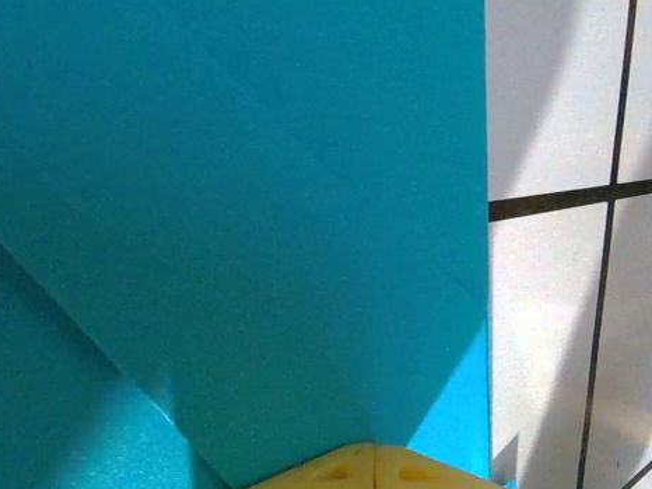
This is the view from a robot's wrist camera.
(1) I want to know how far the spot at pixel [224, 65] is from the camera. Answer in centimeters.
Solution: approximately 6.4 centimetres
(2) The spot at pixel [388, 227] is how far from the camera? Answer in centimeters.
Solution: approximately 8.3 centimetres
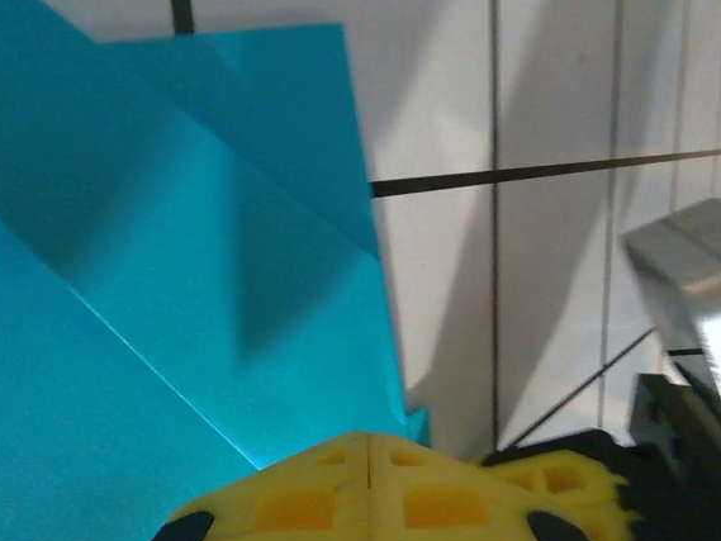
(3) I want to know how far the spot at pixel [175, 146] is from the camera. Answer in centimeters.
Solution: approximately 8.4 centimetres
(4) The spot at pixel [43, 159] is how far from the camera? Answer in centimeters.
Solution: approximately 7.2 centimetres
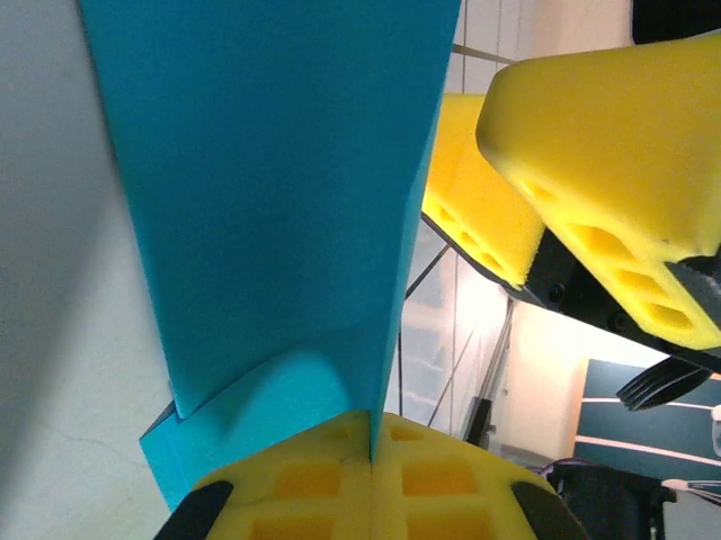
(5) I want to know how far the spot at pixel [309, 57] is from the camera. Answer in centimeters.
Solution: approximately 7.0 centimetres
(6) The spot at pixel [47, 304] is how far from the camera? Answer in centimeters.
Solution: approximately 5.8 centimetres
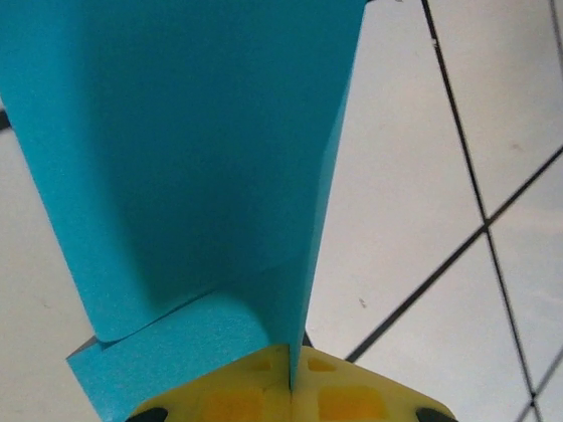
(7) I want to know how far the spot at pixel [429, 245] is from the camera. Answer in centimeters.
Solution: approximately 14.8 centimetres
(8) The spot at pixel [119, 295] is how far from the camera? Answer in centimeters.
Solution: approximately 8.9 centimetres
